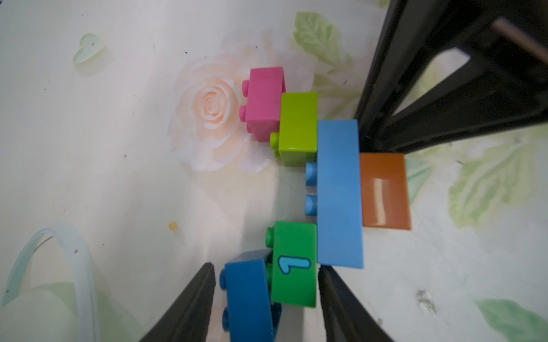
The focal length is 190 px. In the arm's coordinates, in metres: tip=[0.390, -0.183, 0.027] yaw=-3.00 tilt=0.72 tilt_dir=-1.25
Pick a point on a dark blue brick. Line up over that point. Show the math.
Dark blue brick: pixel (247, 296)
Spot straight below the gripper: (268, 273)
Offset right in the image ≈ -0.008 m
Offset up in the image ≈ -0.007 m
Image right, in the arm's axes = (cos(yaw), sin(yaw)) = (cos(-3.00), sin(-3.00)) = (-0.990, -0.141)
Image up, in the arm's axes = (-sin(yaw), cos(yaw)) = (0.141, -0.990)
Move = offset right × image right + offset up × image up = -0.008 × (-0.990, -0.141) + (-0.007) × (0.141, -0.990) = (0.007, 0.008) m
Target = tip + move = (0.390, -0.183) + (0.007, 0.008) = (0.397, -0.175) m
Distance to move = √(0.007² + 0.008²) = 0.011 m
Already lined up (within 0.02 m)? 0.011 < 0.02, so yes
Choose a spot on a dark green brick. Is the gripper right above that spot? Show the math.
Dark green brick: pixel (294, 263)
Spot straight below the gripper: (268, 273)
Offset right in the image ≈ 0.013 m
Offset up in the image ≈ 0.006 m
Image right, in the arm's axes = (cos(yaw), sin(yaw)) = (cos(-3.00), sin(-3.00)) = (-0.990, -0.141)
Image up, in the arm's axes = (-sin(yaw), cos(yaw)) = (0.141, -0.990)
Move = offset right × image right + offset up × image up = 0.013 × (-0.990, -0.141) + 0.006 × (0.141, -0.990) = (-0.012, -0.008) m
Target = tip + move = (0.390, -0.183) + (-0.012, -0.008) = (0.378, -0.191) m
Distance to move = √((-0.012)² + (-0.008)²) = 0.014 m
Lined up (within 0.02 m)? 0.014 < 0.02, so yes
